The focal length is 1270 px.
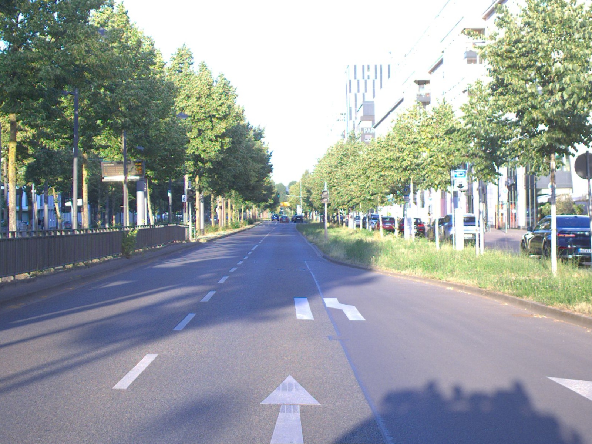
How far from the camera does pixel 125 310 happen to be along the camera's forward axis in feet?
68.7

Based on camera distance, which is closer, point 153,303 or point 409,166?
point 153,303

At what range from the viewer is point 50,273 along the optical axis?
2711 cm

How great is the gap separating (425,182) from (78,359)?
45259mm

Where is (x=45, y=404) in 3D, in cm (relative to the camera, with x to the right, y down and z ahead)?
(-211, 153, 1066)

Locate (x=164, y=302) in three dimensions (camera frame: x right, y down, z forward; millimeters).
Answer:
(-2395, 1458, 23107)

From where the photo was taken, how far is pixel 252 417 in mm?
9858

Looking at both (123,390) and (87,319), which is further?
(87,319)

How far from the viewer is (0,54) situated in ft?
87.3

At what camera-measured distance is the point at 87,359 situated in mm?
13894

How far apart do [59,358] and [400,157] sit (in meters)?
44.0

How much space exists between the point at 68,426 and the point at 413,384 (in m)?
3.85

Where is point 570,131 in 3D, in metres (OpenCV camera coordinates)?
(5.78, -1.89, 26.71)

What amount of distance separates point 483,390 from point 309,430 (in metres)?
2.90

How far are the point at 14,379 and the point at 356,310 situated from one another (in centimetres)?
1042

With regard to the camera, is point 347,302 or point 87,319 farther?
point 347,302

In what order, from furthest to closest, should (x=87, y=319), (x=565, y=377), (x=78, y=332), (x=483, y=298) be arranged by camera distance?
(x=483, y=298)
(x=87, y=319)
(x=78, y=332)
(x=565, y=377)

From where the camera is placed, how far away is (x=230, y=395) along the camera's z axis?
36.7ft

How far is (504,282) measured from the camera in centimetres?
2589

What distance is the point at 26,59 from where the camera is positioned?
26.4 meters

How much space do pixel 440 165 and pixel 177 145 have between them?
1324 centimetres

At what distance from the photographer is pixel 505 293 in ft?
79.6

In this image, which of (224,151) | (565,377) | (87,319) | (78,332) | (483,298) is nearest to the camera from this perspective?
(565,377)
